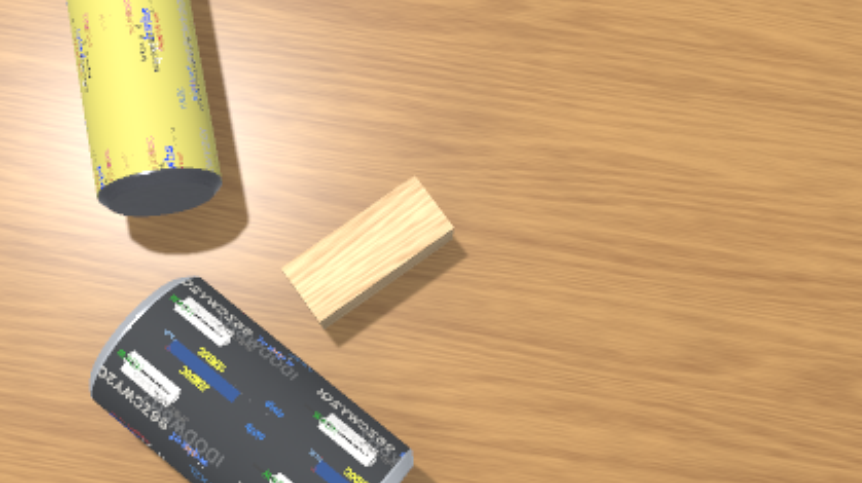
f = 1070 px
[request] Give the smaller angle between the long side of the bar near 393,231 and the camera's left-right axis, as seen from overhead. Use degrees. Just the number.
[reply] 36
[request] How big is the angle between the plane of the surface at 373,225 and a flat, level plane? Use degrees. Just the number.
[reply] 0
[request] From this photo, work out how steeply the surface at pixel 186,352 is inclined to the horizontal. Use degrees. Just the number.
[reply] 12
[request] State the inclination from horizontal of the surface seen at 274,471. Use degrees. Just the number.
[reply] 11
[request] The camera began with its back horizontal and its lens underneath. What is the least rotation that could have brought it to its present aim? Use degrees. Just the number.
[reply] 13
